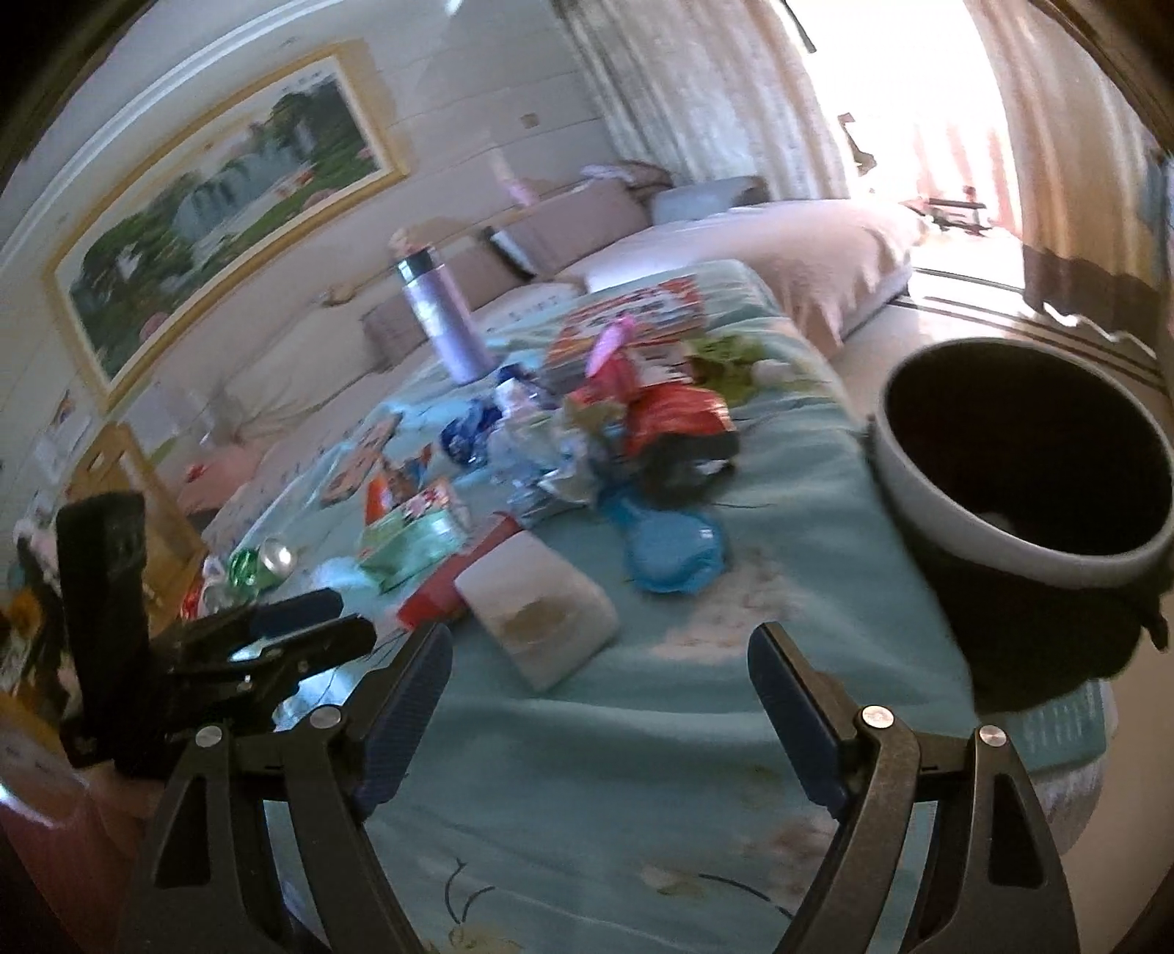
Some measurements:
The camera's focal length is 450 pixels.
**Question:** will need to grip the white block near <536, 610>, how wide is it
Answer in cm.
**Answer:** 5.0 centimeters.

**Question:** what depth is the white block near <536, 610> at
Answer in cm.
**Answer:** 19.0 centimeters.

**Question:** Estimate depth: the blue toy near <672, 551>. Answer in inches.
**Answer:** 8.2 inches.

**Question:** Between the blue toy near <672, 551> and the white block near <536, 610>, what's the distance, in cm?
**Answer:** 6.8 centimeters.

